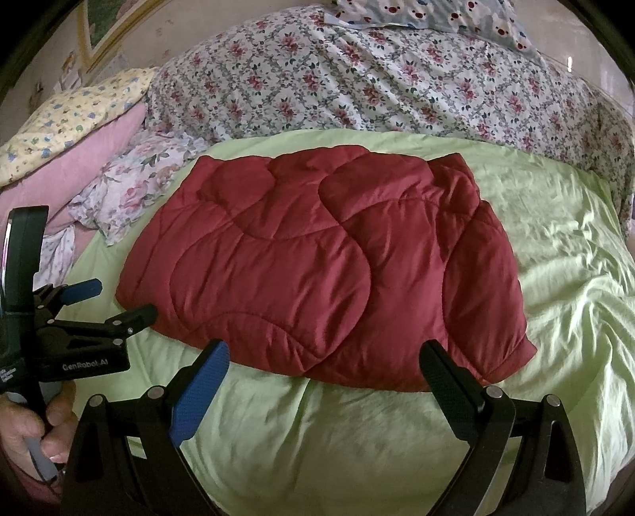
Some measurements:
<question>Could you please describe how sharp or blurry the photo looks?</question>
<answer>Mostly sharp and clear</answer>
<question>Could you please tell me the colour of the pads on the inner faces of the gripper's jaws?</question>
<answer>Blue</answer>
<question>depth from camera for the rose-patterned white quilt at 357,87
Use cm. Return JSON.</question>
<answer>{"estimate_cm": 44.3}</answer>
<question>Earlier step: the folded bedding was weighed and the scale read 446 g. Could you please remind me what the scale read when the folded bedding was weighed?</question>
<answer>446 g</answer>
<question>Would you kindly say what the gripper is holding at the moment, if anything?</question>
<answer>The gripper is not holding anything; its jaws are open and empty.</answer>
